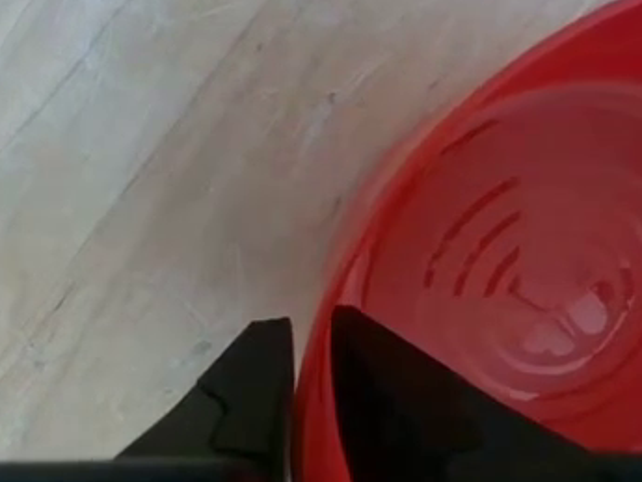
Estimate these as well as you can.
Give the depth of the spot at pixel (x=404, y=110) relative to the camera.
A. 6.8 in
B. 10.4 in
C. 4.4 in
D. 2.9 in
C
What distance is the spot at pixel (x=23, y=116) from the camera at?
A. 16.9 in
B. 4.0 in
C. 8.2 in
B
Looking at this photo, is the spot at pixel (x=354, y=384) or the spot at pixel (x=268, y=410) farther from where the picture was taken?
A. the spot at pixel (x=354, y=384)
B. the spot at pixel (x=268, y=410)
A
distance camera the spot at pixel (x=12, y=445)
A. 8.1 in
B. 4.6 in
B
